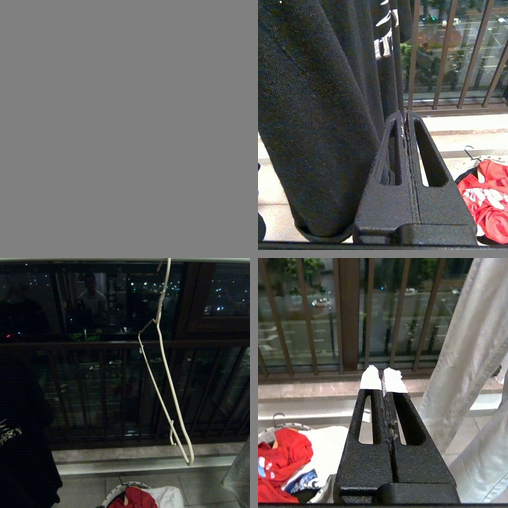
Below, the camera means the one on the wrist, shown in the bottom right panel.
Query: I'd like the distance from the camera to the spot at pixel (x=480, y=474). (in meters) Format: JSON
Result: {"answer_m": 0.466}
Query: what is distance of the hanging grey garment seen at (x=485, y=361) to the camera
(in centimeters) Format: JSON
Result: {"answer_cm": 48.1}
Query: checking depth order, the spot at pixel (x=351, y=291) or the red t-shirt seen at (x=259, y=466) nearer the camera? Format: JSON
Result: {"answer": "red t-shirt seen at (x=259, y=466)"}
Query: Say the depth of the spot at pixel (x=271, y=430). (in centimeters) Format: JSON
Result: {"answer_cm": 89.2}
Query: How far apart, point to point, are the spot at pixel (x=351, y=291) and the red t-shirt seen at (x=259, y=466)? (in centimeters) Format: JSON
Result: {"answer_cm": 71.2}
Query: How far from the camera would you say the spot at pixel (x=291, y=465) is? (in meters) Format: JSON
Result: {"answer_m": 0.737}
